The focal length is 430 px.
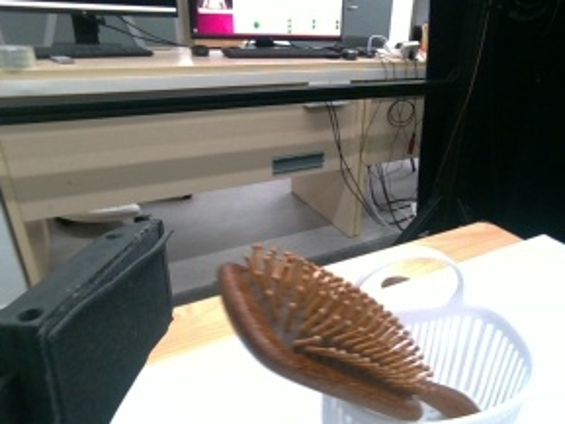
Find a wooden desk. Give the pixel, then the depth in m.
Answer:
(204,141), 1.411 m

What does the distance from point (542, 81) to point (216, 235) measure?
4.461ft

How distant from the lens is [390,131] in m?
1.680

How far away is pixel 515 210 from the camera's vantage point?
151.1 cm

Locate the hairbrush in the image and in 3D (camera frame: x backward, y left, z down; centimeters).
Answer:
(321, 331), at (-18.4, -1.7, 5.2)

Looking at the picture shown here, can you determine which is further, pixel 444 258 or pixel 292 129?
pixel 292 129

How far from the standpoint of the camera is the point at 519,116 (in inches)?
54.18

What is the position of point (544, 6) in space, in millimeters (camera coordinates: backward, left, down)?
(-1211, -801, -630)

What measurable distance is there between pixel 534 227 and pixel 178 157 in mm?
1258

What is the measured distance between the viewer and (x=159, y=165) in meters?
1.392

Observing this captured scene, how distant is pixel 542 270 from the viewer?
1.651 feet

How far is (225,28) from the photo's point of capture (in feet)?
5.245

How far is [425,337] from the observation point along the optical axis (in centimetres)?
31.0

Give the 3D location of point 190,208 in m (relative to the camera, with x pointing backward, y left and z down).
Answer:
(-2.077, 0.431, -0.019)

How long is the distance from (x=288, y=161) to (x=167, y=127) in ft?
1.455

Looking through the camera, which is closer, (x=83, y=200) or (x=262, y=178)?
(x=83, y=200)

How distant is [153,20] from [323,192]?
0.978 m

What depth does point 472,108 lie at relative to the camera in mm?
1334

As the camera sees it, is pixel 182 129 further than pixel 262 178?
No
